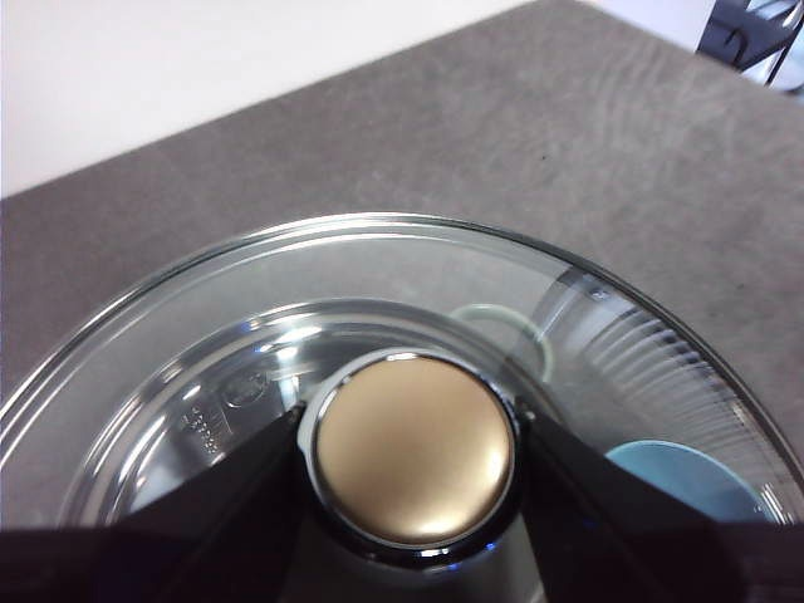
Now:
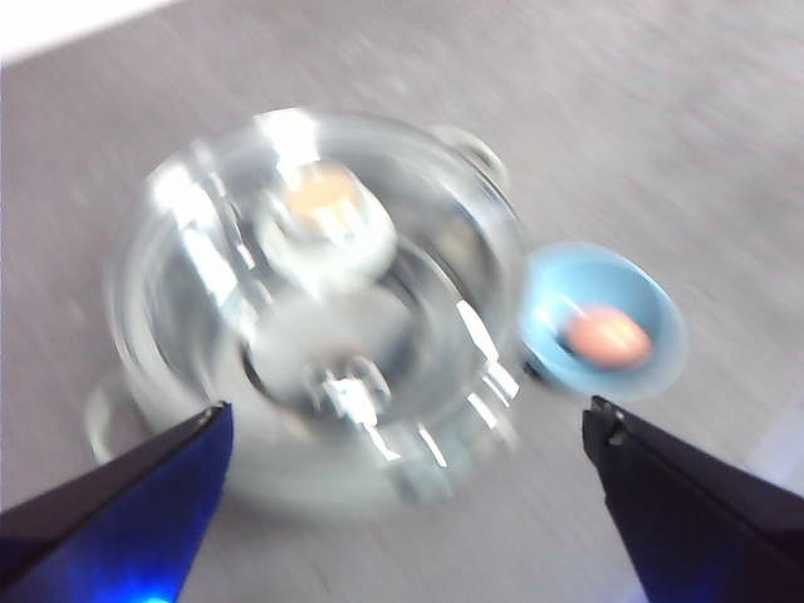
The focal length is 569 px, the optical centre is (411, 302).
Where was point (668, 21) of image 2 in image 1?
[697, 150]
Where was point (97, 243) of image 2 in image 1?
hidden
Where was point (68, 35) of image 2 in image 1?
[61, 172]
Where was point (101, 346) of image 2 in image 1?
hidden
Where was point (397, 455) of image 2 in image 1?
out of view
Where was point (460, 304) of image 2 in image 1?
hidden
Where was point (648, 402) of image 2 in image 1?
out of view
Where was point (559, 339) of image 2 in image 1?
hidden
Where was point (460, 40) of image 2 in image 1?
[478, 174]
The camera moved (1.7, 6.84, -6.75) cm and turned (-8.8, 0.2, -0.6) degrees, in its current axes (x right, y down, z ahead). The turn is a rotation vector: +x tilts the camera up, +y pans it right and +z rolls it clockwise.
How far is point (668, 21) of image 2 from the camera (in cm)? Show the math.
Same point in image 1: (697, 150)
Lens distortion: small
Without the rotation = (697, 150) rotated by (8.8, -0.2, 0.6) degrees = (712, 55)
Disparity in x = 712 − 668 = 44 px
Pixels from centre = 712 − 411 = 301 px
Depth = (focal length × move right − pixels from centre × move ahead) ÷ disparity = (569 × 1.7 − 301 × (-6.75)) ÷ 44 = (967.3 − (-2031.75)) ÷ 44 = 2999.05 ÷ 44 = 68.2 cm
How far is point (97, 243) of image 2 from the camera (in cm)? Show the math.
Same point in image 1: hidden, so can't triangulate
Depth by eye ≈ 49.7 cm
